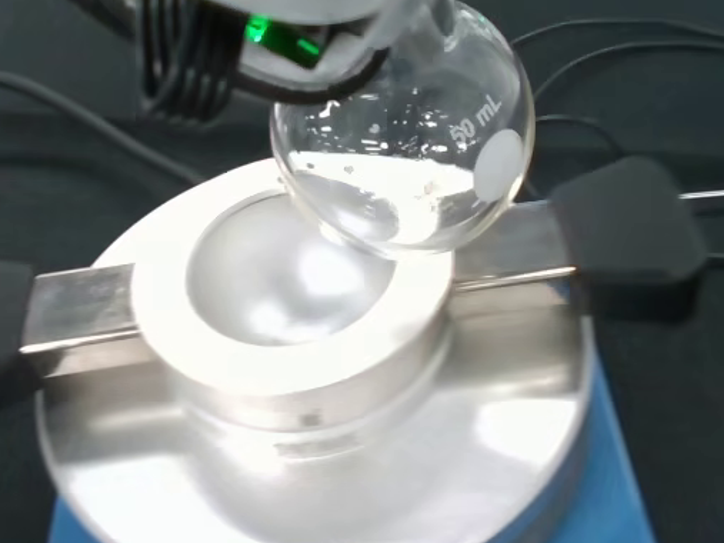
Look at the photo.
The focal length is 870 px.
Along the viewing direction, how far away is the round-bottom flask at x=407, y=143? In inches, please.
Answer:
approximately 6.8in
Does pixel x=531, y=16 appear deeper in the image than pixel x=524, y=343? True or false?
Answer:
true
Depth estimate for pixel x=294, y=390, please. In inches, please.
Answer:
approximately 7.7in
